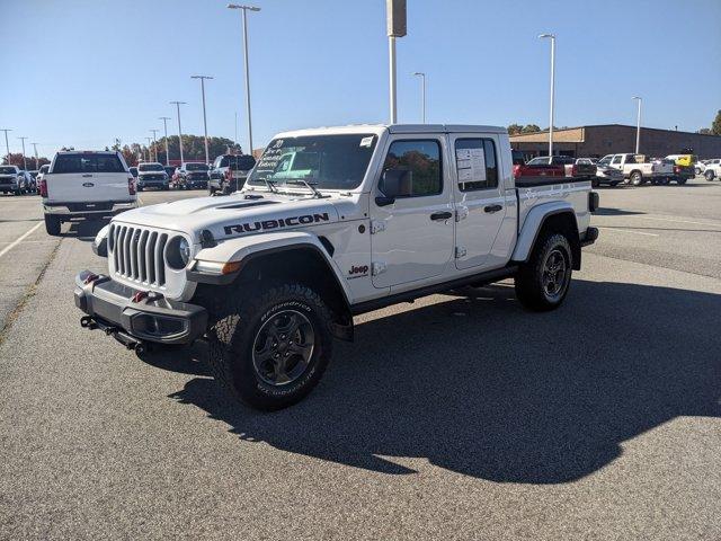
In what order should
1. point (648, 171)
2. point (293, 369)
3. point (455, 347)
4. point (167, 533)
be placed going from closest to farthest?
point (167, 533)
point (293, 369)
point (455, 347)
point (648, 171)

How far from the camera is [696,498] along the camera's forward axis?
3143 millimetres

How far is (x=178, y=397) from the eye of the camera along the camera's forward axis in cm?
459

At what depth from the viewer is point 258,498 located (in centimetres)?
320

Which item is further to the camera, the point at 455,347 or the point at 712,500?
the point at 455,347

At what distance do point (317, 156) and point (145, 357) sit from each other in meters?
2.32

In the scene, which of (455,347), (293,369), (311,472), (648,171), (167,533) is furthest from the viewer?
(648,171)

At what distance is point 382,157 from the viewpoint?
504 cm

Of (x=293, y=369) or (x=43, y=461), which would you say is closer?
(x=43, y=461)

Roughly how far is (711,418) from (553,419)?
1044 millimetres

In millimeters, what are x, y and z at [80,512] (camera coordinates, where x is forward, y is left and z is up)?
(3094, 1406, -1214)

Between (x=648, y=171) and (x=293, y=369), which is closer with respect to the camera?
(x=293, y=369)

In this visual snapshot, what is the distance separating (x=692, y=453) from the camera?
3.61 metres

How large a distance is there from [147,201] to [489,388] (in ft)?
79.8

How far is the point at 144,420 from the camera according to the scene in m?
4.17

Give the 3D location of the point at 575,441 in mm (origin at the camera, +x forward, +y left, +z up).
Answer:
(3793, -1322, -1051)

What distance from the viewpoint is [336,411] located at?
4293 millimetres

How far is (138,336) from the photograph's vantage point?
13.4ft

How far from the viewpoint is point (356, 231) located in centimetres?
477

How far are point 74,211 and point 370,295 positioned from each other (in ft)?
36.4

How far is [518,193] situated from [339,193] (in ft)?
7.47

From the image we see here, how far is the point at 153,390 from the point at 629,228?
491 inches

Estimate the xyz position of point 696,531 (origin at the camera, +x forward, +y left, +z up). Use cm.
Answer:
(288, -157, -122)
